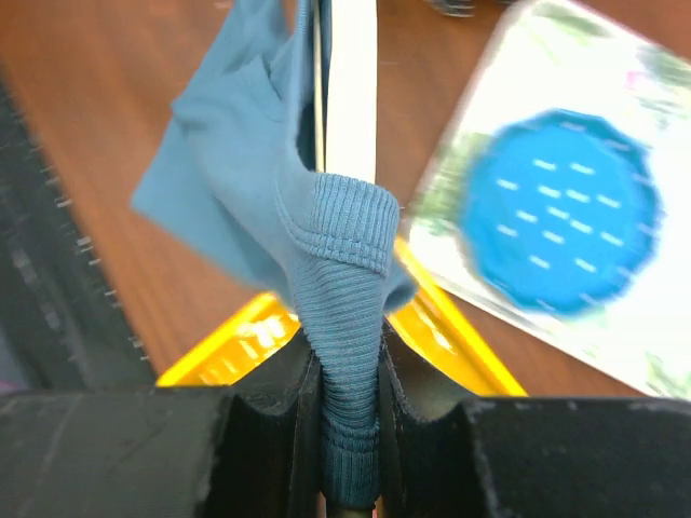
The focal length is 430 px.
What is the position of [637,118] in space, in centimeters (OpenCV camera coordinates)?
(29.0, -15.1, 42.9)

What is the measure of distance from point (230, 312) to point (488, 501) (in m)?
0.416

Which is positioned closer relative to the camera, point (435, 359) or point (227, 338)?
point (227, 338)

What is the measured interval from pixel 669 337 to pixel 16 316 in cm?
65.5

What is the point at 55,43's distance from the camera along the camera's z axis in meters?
0.416

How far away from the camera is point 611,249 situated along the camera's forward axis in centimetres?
41.3

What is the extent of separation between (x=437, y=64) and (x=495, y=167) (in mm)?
122

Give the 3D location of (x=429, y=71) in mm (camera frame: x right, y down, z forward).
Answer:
(76, -196, 427)

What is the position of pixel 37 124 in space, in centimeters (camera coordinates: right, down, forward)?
(-31.4, -14.0, 41.5)

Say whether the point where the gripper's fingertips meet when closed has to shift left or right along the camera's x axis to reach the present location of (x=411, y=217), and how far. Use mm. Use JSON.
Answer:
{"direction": "right", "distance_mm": 59}

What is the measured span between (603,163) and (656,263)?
0.119 metres

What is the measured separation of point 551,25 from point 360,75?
0.427m

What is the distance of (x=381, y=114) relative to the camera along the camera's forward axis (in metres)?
0.427

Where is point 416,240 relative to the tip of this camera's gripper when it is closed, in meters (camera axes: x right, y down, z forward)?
(0.063, -0.043, 0.272)

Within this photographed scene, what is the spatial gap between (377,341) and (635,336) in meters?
0.439

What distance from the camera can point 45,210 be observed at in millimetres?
414

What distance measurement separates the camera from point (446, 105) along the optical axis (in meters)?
0.428

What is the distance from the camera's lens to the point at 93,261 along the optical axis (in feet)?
1.368

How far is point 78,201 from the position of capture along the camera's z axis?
16.43 inches

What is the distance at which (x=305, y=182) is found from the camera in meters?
0.100

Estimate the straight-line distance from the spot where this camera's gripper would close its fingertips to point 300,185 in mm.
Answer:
62

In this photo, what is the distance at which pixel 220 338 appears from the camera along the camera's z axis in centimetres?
36.1

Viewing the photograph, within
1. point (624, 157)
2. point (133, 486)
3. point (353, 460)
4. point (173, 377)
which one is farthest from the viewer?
point (624, 157)

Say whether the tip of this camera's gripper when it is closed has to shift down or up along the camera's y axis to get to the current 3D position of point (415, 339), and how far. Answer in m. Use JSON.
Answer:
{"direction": "down", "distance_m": 0.056}

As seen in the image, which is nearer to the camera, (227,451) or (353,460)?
(227,451)

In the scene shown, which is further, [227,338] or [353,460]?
[227,338]

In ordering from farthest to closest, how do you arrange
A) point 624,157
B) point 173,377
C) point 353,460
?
point 624,157
point 173,377
point 353,460
